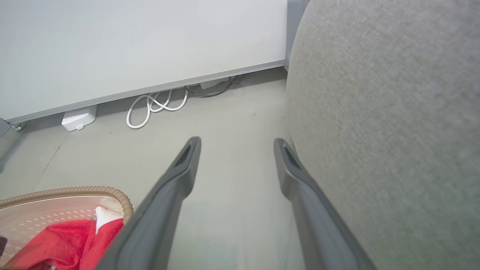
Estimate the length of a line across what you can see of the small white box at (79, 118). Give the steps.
Real span ≈ 10.5 cm
Edges: (61, 123), (95, 115)
Span in the image = √((95 - 61)² + (123 - 115)²) = 35 px
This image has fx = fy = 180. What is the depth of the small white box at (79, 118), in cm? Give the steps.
Distance = focal length · real span / span in the image = 180 · 10.5 / 35 = 54.0 cm
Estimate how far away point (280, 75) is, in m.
0.63
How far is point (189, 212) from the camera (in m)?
0.36
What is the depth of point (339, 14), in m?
0.14
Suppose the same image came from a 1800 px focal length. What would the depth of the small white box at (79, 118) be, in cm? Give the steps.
Distance = focal length · real span / span in the image = 1800 · 10.5 / 35 = 540.0 cm
